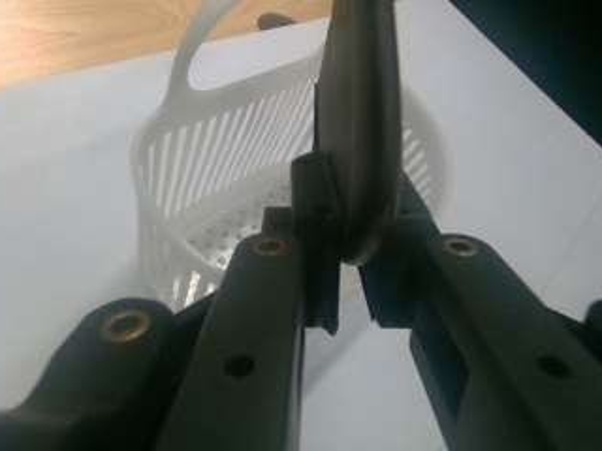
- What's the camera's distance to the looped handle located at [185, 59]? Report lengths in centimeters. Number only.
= 12.3
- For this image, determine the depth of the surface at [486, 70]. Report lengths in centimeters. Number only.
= 44.9
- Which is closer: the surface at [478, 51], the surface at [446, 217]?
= surface at [446, 217]
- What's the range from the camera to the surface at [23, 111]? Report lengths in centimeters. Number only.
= 22.6
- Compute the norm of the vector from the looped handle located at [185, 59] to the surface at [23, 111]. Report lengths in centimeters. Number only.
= 15.7
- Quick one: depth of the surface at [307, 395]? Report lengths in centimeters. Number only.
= 20.1
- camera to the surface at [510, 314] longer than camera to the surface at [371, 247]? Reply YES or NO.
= NO.
